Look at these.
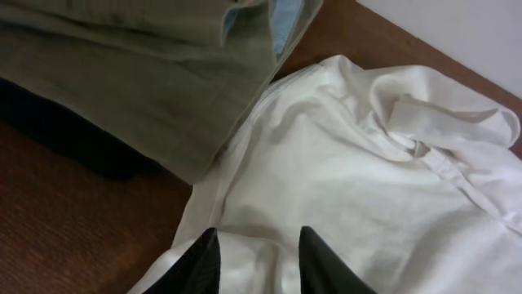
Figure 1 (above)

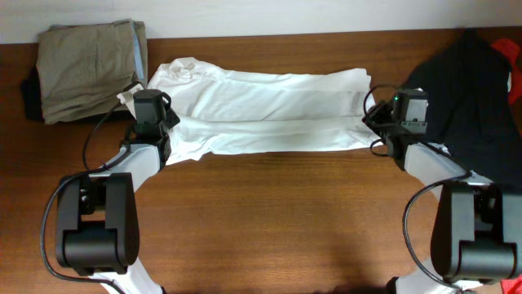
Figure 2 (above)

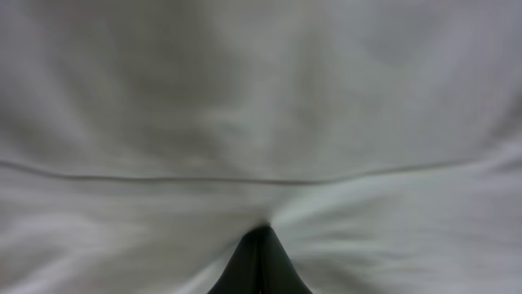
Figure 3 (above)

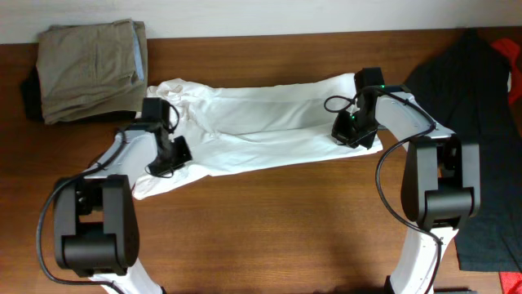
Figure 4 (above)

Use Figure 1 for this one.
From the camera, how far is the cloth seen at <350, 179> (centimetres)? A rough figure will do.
19
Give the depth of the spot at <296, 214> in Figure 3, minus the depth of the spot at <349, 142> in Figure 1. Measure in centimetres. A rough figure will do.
-10
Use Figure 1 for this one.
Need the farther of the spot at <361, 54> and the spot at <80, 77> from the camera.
spot at <361, 54>
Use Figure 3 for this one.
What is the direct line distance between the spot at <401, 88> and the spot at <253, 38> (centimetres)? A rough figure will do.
5
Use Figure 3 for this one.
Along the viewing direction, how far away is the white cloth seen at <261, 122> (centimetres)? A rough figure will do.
9
